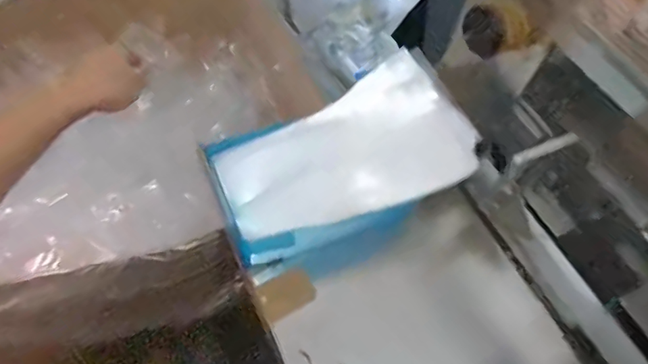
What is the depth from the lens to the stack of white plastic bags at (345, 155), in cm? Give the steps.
Edge pixels: (237, 226), (453, 103)
True size parallel to the image plane ~ 26.0 cm
Apparent size = sqrt((453 - 237)**2 + (226 - 103)**2) = 249 px
Focal length ~ 500 px
Depth = focal length * true size / apparent size = 500 * 26.0 / 249 = 52.2 cm
